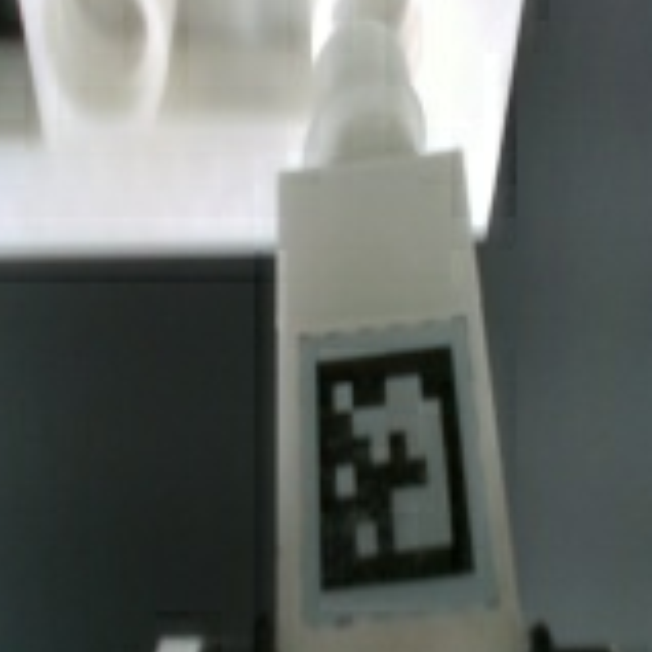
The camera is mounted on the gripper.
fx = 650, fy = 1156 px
Query: Give the depth of the spot at (190, 207) relative to the camera.
A) 18 centimeters
B) 9 centimeters
Result: A) 18 centimeters
Query: how much behind the spot at (239, 157) is the spot at (92, 342)
A) 6 centimeters
B) 3 centimeters
Result: A) 6 centimeters
Query: What distance is the spot at (264, 330) from the camera at?
A) 10 centimeters
B) 16 centimeters
C) 7 centimeters
D) 24 centimeters
Result: D) 24 centimeters
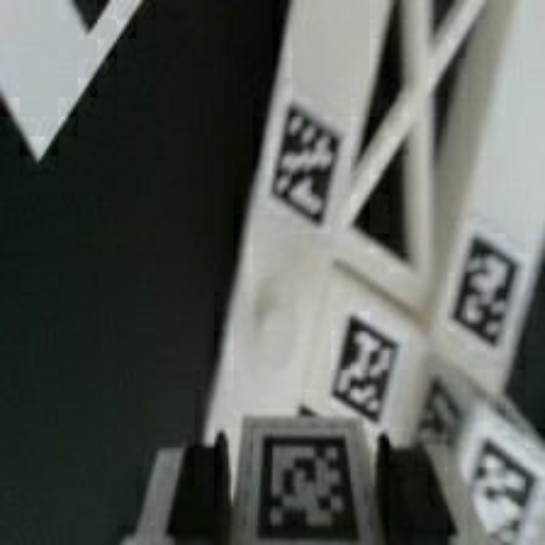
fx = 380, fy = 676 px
Query: Give the depth of the spot at (371, 71) relative to the camera.
A) 8 centimeters
B) 13 centimeters
Result: B) 13 centimeters
Query: What distance is the spot at (86, 312) from the camera at?
A) 16 centimeters
B) 24 centimeters
Result: B) 24 centimeters
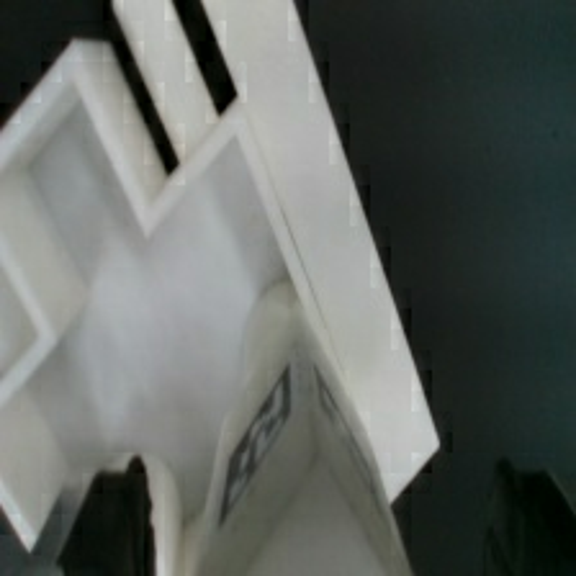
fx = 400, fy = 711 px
Query: Give the depth of the spot at (474, 106) relative to the camera.
A) 9 centimeters
B) 15 centimeters
C) 5 centimeters
Result: B) 15 centimeters
Query: What distance is the spot at (171, 353) from the camera at?
A) 15 centimeters
B) 31 centimeters
Result: A) 15 centimeters
